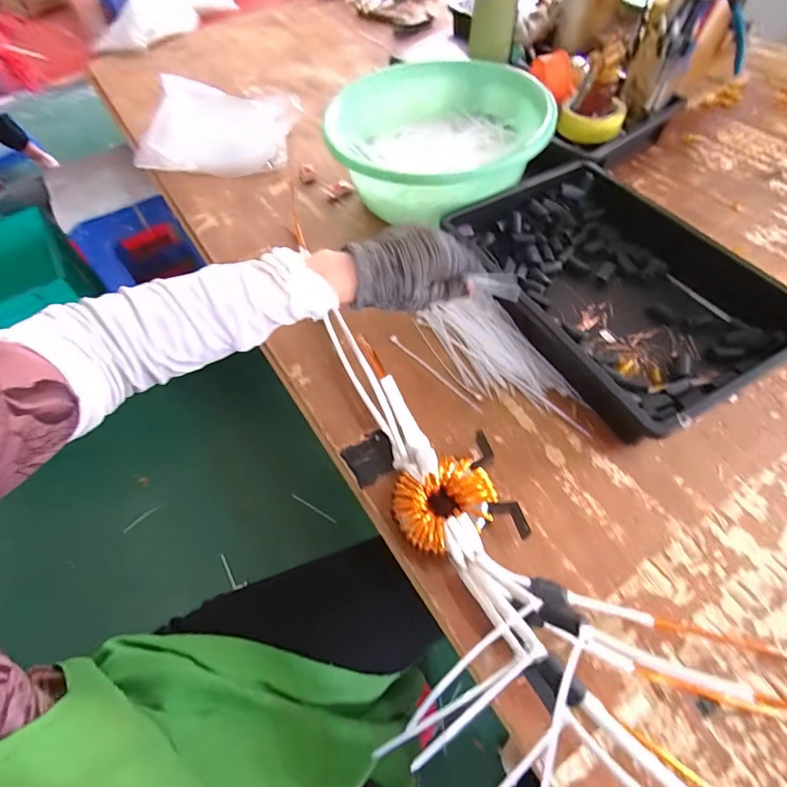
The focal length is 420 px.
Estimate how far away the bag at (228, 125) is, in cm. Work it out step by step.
Edge pixels: (142, 136), (286, 161)
Real size ≈ 25.5 cm
Size in the image = √((286 − 142)² + (161 − 136)²) = 146 px
Depth = focal length × real size / size in the image = 420 × 25.5 / 146 = 73.4 cm
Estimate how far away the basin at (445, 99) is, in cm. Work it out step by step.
Edge pixels: (323, 137), (553, 137)
Real size ≈ 34.4 cm
Size in the image = 553 − 323 = 230 px
Depth = focal length × real size / size in the image = 420 × 34.4 / 230 = 62.8 cm
